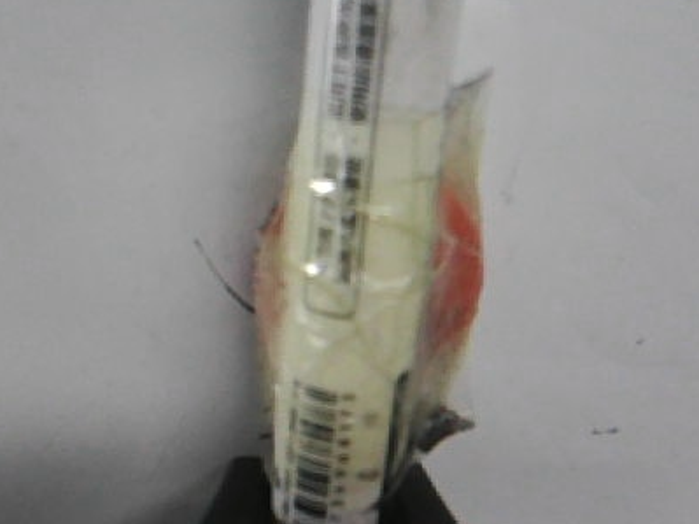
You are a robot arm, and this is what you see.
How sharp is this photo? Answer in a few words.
Blurry and low resolution
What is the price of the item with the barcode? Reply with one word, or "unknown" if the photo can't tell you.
Unknown
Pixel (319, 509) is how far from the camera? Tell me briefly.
The camera is 9.8 cm from pixel (319, 509).
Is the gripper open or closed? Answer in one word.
Closed
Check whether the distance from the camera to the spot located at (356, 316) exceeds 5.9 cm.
Yes.
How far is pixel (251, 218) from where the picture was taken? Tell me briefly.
Somewhere near 11.5 cm.
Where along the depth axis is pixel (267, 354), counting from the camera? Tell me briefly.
It's roughly 10.4 cm from the lens.
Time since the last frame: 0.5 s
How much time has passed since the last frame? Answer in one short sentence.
It has been 0.5 s since the last frame.
